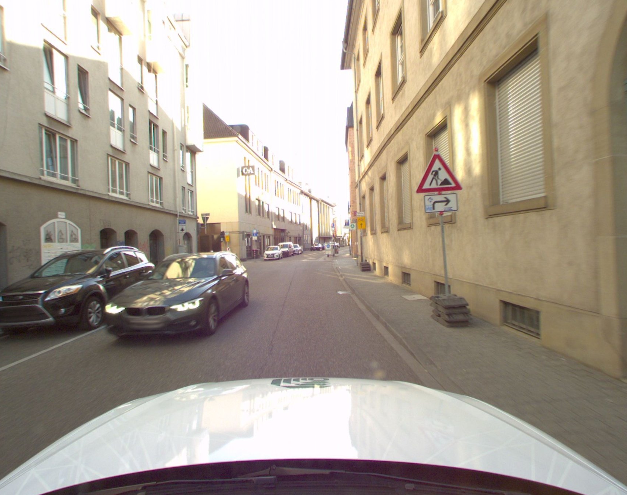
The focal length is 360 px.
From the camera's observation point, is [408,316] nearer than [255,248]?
Yes

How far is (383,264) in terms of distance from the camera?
14.5 meters

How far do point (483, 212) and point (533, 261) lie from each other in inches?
57.6

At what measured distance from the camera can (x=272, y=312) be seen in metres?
8.19

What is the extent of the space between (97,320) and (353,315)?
5404 mm

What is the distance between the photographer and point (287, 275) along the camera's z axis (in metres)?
17.4

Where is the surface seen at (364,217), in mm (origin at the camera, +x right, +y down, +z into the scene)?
(2540, -1535, 18417)

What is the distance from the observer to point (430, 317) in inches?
265

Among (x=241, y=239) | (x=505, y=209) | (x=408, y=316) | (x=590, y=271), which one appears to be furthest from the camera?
(x=241, y=239)

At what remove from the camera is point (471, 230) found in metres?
6.69

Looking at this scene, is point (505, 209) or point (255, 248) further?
point (255, 248)

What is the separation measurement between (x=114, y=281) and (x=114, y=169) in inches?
341

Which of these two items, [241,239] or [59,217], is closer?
[59,217]

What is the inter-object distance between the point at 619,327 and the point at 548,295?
1003 mm

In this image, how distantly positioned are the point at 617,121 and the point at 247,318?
21.1ft

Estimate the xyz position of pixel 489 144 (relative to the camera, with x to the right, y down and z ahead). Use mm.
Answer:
(2884, -1689, 6012)

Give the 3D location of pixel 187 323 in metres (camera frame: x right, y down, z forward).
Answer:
(-2.20, 1.28, 6.02)

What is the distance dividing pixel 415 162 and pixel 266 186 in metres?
39.6

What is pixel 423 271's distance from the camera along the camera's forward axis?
948 cm

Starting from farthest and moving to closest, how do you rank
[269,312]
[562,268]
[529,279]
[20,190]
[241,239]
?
[241,239] → [20,190] → [269,312] → [529,279] → [562,268]

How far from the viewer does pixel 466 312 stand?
6939 mm

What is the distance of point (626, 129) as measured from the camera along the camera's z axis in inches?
146

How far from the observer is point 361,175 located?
774 inches
